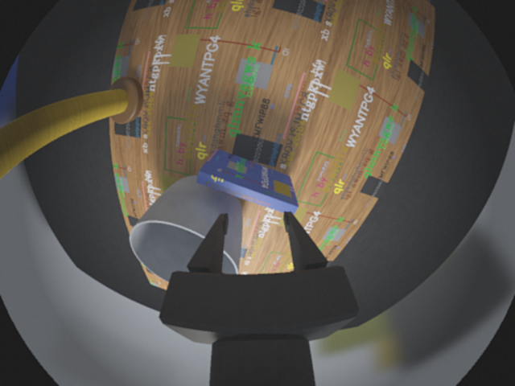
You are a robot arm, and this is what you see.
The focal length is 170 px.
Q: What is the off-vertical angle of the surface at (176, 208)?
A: 0°
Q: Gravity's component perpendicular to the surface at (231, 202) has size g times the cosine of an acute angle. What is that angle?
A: 85°
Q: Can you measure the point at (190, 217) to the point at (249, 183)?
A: 8.9 centimeters
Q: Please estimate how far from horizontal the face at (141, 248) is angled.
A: 90°
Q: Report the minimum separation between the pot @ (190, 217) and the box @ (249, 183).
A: 3.4 centimeters
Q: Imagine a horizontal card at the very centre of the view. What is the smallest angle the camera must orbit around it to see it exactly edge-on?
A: 58°
